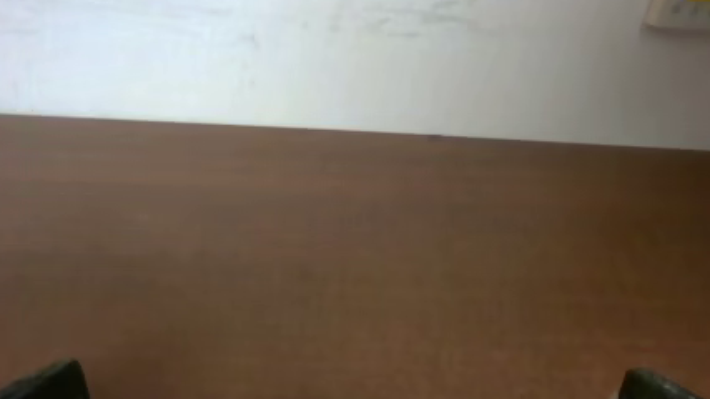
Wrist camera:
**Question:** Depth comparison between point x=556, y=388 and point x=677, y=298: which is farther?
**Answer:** point x=677, y=298

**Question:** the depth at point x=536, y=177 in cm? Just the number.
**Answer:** 55.6

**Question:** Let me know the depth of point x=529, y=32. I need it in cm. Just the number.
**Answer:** 57.3

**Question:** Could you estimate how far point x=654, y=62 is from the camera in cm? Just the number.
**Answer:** 59.0

